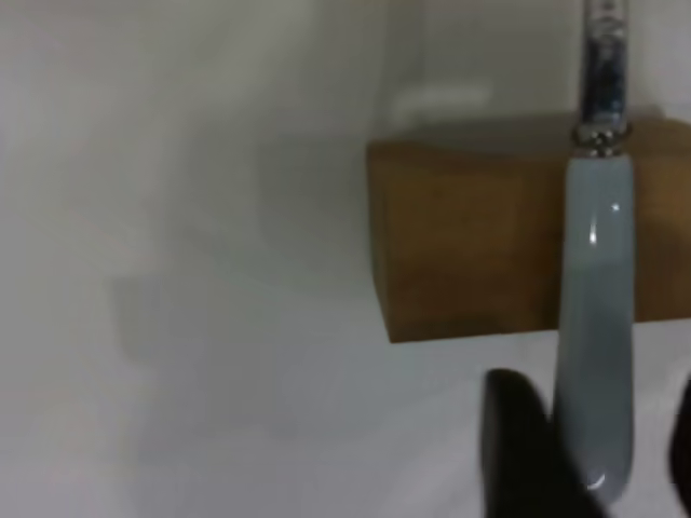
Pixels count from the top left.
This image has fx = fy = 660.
**camera to point x=245, y=310 distance pls
Options: 10.9 centimeters | 32.6 centimeters | 15.7 centimeters | 22.6 centimeters**
15.7 centimeters

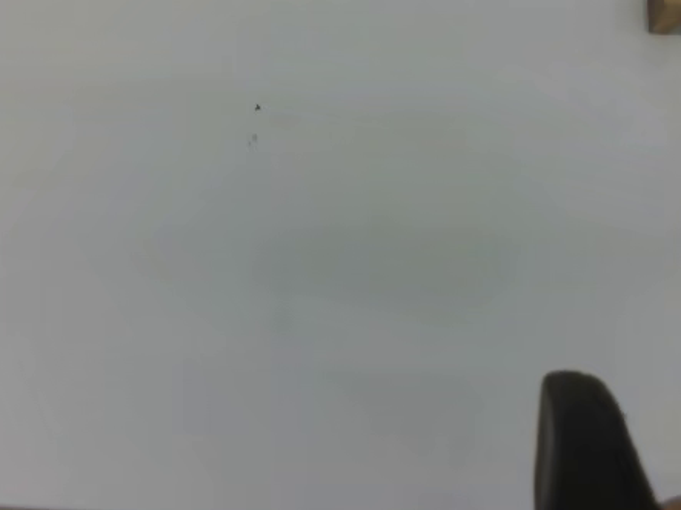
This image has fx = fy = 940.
**camera to point x=468, y=340 distance pls
Options: 49.3 centimeters | 100.3 centimeters**
49.3 centimeters

